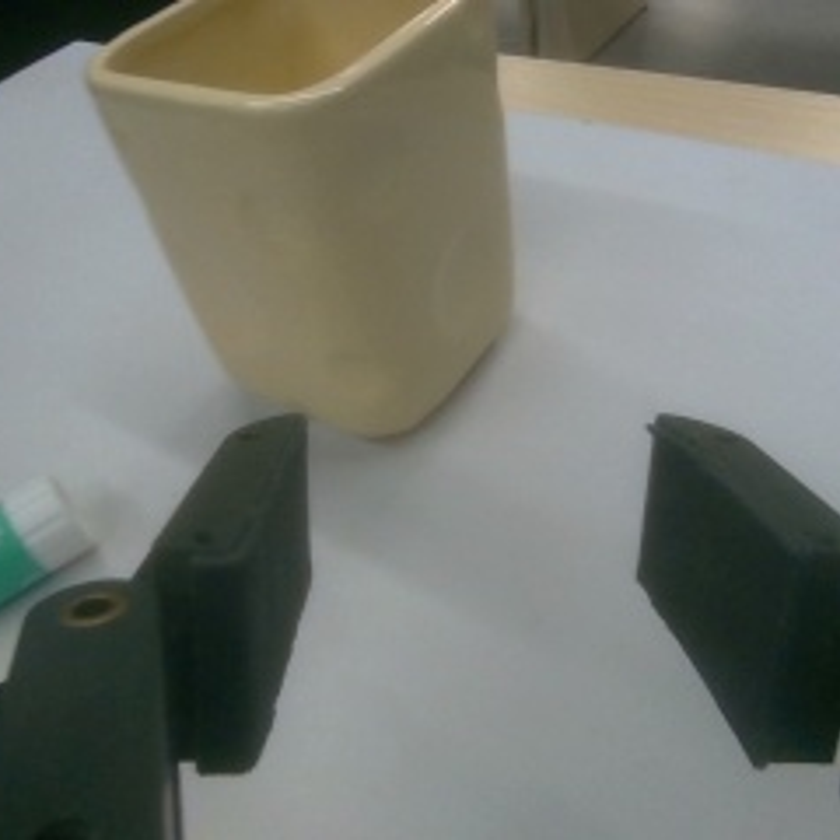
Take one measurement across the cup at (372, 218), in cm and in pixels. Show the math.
Real span ≈ 10.2 cm
Edge pixels: (152, 218), (509, 218)
Span in the image = 509 - 152 = 357 px
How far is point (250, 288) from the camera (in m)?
0.207
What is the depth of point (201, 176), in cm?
18.3
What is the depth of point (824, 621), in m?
0.070
